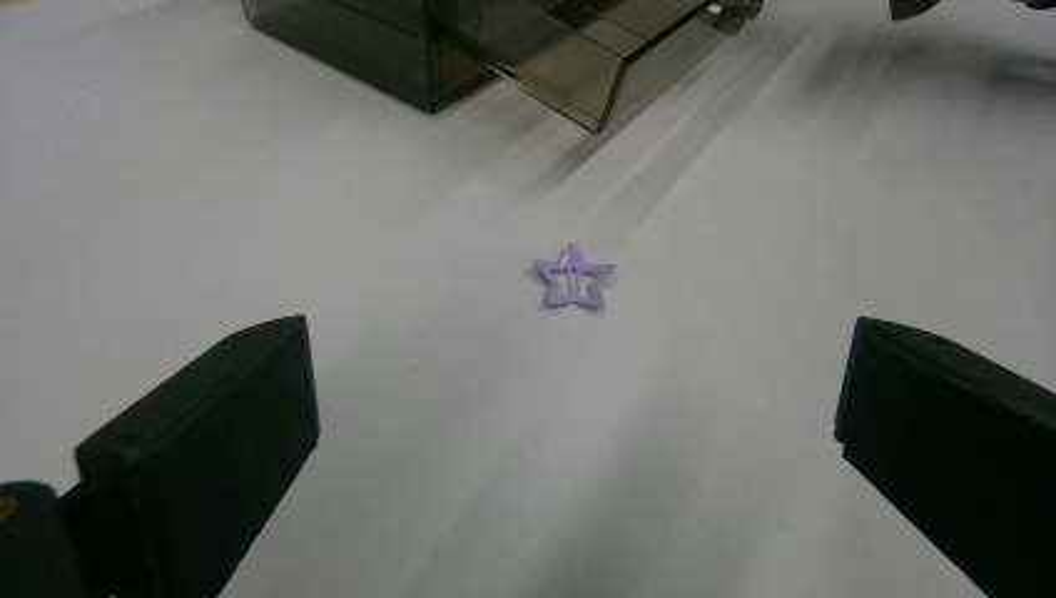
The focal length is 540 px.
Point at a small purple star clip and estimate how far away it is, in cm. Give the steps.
Pixel: (566, 270)
Edge pixels: (540, 273), (605, 278)
Size in pixels = √((605 - 540)² + (278 - 273)²) = 65 px
Physical size ≈ 2.3 cm
Distance from the camera = focal length × physical size / size in pixels = 540 × 2.3 / 65 = 19.1 cm
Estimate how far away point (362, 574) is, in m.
0.129
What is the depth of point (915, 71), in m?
0.324
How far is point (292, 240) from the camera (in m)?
0.195
